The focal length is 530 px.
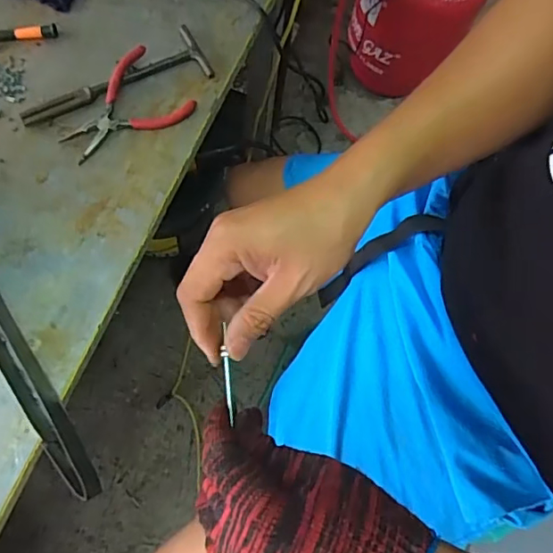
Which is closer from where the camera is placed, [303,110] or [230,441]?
[230,441]

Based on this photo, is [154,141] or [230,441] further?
[154,141]

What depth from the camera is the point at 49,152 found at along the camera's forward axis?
0.586m

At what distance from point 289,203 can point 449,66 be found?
0.158 meters

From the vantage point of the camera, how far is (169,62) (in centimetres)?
62.9

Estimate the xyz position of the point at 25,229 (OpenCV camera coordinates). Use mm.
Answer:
(-272, -51, 559)

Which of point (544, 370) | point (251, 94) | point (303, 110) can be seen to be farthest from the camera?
point (303, 110)

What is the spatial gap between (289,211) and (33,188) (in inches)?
15.02

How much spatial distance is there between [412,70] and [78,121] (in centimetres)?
106.8

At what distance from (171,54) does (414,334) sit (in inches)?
17.07

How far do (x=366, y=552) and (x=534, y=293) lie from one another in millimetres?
187

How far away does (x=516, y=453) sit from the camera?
1.440 feet

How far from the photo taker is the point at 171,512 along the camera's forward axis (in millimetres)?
1190

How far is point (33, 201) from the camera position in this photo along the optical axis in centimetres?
57.1

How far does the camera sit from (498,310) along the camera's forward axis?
37.2cm

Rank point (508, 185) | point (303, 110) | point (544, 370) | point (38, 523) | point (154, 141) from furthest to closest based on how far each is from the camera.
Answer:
point (303, 110)
point (38, 523)
point (154, 141)
point (508, 185)
point (544, 370)

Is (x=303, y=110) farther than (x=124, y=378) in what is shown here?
Yes

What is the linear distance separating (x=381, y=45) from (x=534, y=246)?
117.9cm

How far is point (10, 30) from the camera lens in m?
0.620

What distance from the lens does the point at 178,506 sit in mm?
1194

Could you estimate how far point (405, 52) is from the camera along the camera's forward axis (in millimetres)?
1352

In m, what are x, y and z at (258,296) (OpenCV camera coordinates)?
(-0.012, 0.012, 0.328)

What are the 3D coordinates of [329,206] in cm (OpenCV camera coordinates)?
(3.2, -4.3, 32.3)
